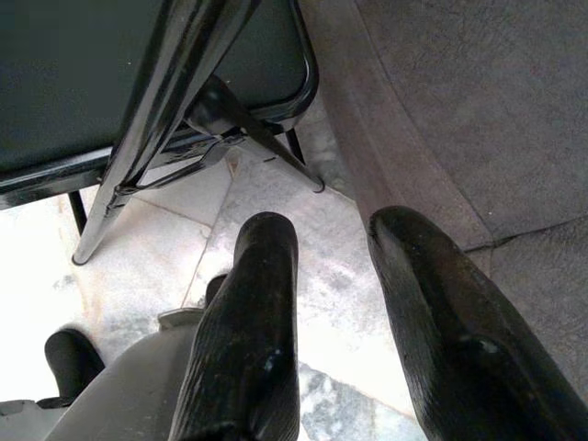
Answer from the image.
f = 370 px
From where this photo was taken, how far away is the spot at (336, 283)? 64.3 centimetres
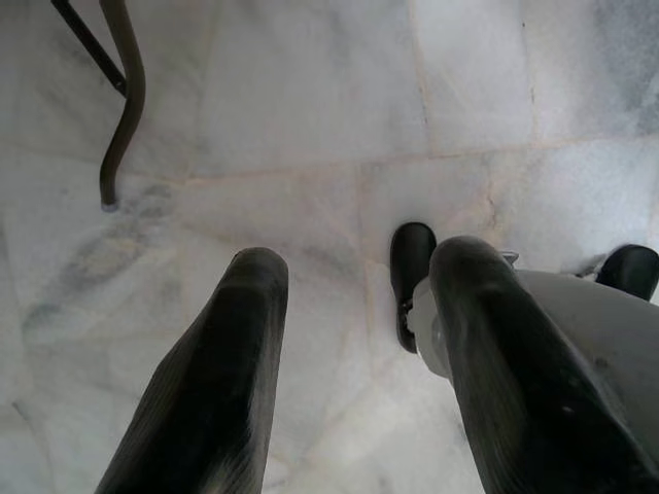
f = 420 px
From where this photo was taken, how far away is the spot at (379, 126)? 60.4 centimetres
